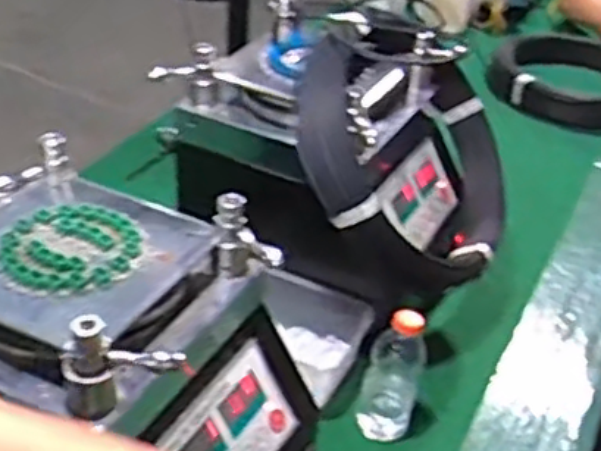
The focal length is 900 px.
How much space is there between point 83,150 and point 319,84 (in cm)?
142.4

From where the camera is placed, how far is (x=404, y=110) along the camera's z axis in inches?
40.24

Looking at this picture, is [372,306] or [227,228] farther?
[372,306]

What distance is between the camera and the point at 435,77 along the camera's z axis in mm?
1030

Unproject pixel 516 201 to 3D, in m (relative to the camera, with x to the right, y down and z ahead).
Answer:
(0.303, -0.033, 1.257)

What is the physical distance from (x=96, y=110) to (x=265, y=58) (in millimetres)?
1341

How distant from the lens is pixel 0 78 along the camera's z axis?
2.244 meters

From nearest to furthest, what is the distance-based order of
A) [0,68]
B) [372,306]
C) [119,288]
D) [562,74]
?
[119,288] < [372,306] < [562,74] < [0,68]

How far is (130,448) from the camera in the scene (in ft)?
1.458

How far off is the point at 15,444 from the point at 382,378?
0.511 m

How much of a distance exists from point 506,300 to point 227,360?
0.466m

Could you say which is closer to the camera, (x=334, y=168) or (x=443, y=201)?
(x=334, y=168)

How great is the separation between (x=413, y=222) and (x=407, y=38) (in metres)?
0.201

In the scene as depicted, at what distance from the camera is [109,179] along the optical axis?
4.192 feet

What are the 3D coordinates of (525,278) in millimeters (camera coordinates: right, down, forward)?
(278, 65, 1107)

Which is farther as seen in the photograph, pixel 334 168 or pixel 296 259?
pixel 296 259

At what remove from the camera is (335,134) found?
862 mm

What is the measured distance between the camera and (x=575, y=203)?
4.203 ft

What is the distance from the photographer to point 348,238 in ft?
2.888

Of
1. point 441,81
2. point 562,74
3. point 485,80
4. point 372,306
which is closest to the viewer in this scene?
point 372,306

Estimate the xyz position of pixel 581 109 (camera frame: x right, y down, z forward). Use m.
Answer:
(0.462, -0.191, 1.476)

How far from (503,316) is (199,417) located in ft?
1.635

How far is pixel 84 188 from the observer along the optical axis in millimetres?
777
